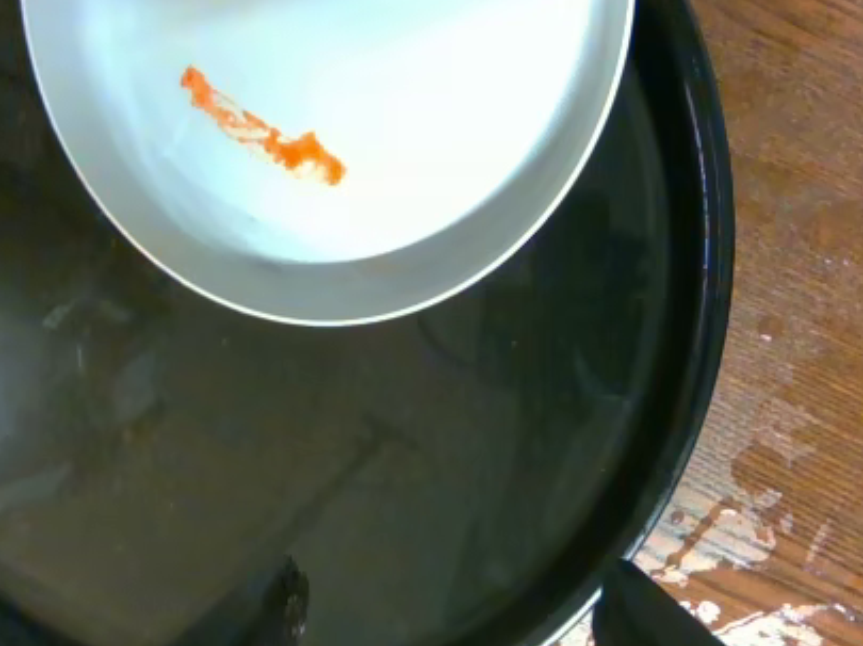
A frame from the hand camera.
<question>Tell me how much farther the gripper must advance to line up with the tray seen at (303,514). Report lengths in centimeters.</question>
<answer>13.5cm</answer>
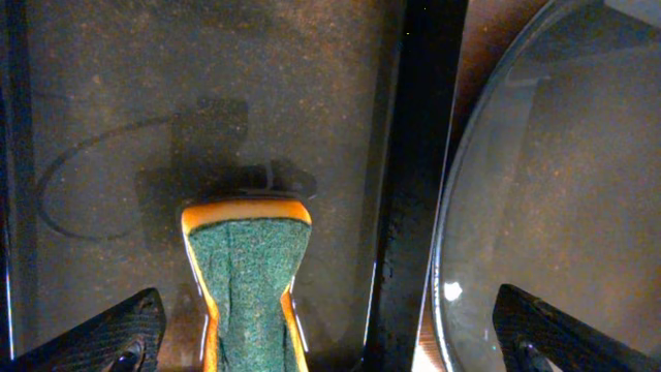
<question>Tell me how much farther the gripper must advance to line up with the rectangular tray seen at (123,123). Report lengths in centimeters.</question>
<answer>6.9cm</answer>
